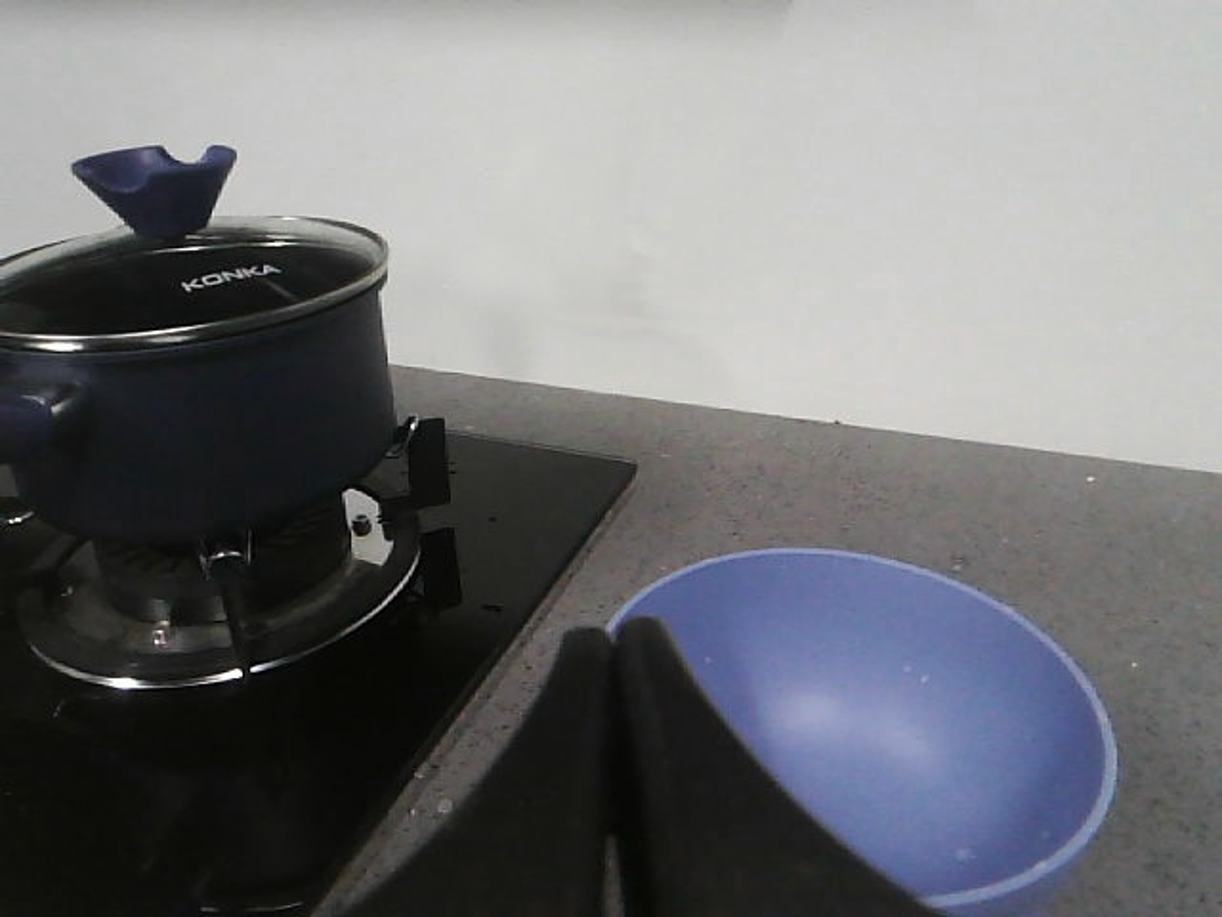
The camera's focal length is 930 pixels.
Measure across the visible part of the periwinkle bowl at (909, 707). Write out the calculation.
Physical size ≈ 14.7 cm
Edges: (725, 556), (1082, 853)
Size in pixels = √((1082 − 725)² + (853 − 556)²) = 464 px
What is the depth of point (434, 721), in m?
0.362
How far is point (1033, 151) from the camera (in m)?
0.526
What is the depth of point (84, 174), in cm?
37.6
